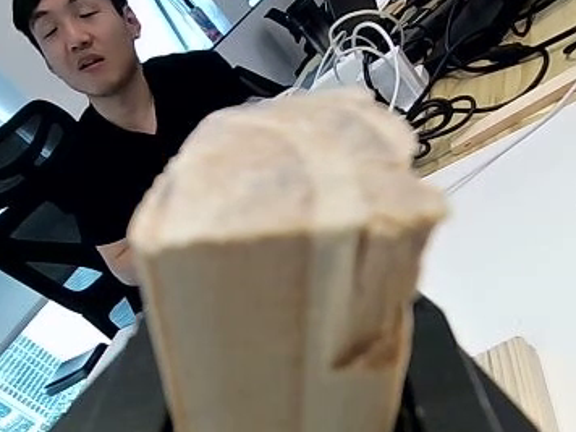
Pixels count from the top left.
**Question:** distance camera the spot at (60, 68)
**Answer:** I'd say 891 millimetres.

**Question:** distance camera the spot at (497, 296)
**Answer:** I'd say 301 millimetres.

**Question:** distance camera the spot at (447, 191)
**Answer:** I'd say 428 millimetres.

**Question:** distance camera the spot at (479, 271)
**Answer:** I'd say 327 millimetres.

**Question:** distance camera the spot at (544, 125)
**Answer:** I'd say 401 millimetres.

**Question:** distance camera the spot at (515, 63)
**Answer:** I'd say 542 millimetres.

